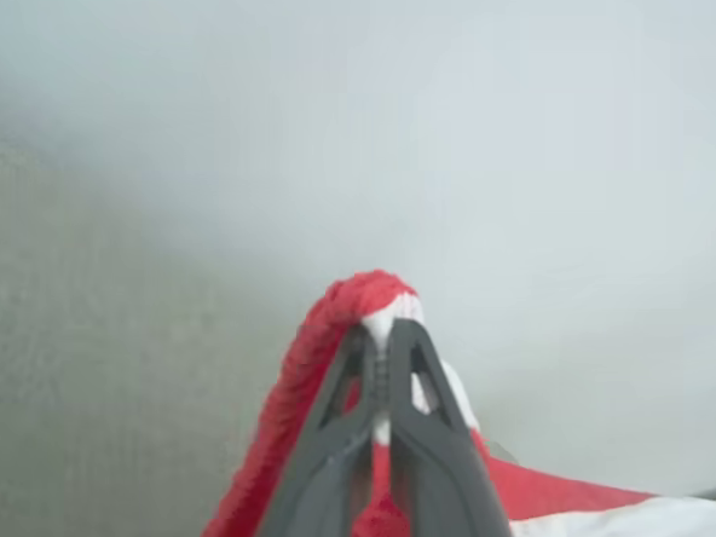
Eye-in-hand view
Taking depth into account, pixel (604, 34) and pixel (553, 230) are 18.8 centimeters apart.
Taking depth into account, pixel (553, 221) and pixel (50, 179) are 43.2 centimeters apart.
Taking depth into account, pixel (549, 229) and pixel (13, 414) are 48.2 centimeters apart.
Seen from the camera, of pixel (13, 414) and pixel (604, 34) the further one is pixel (604, 34).
The distance from the camera to pixel (186, 403) comes out to 31.8 centimeters.
From where the picture was taken, pixel (553, 221) is about 56.6 centimeters away.
The range from the camera to pixel (549, 229) is 57.2 centimeters.
